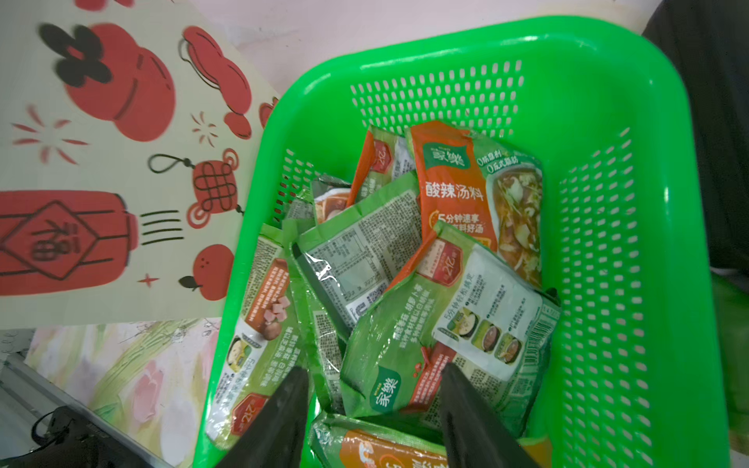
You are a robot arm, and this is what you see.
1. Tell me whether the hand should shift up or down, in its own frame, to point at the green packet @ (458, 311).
Down.
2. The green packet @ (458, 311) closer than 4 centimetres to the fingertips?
Nope.
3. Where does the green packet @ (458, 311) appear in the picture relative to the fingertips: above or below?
Above.
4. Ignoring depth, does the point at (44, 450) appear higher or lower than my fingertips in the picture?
Lower.
